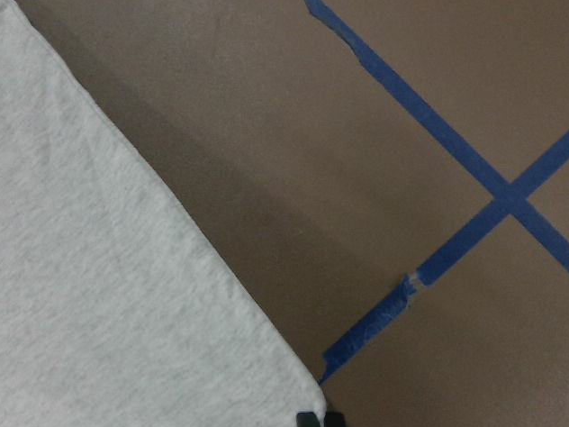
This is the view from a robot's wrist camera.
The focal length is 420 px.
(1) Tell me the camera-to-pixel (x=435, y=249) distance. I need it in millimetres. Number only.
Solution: 200
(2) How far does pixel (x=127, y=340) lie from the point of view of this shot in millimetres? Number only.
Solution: 191
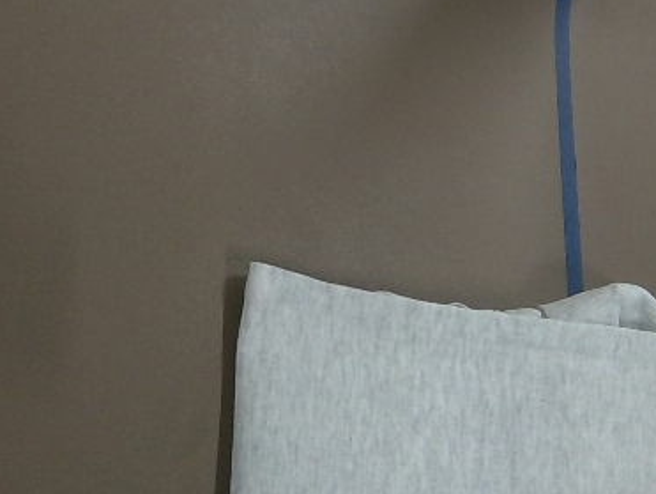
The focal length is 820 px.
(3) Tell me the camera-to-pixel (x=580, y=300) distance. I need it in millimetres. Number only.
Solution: 382
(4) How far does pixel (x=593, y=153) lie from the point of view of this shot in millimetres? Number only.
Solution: 417
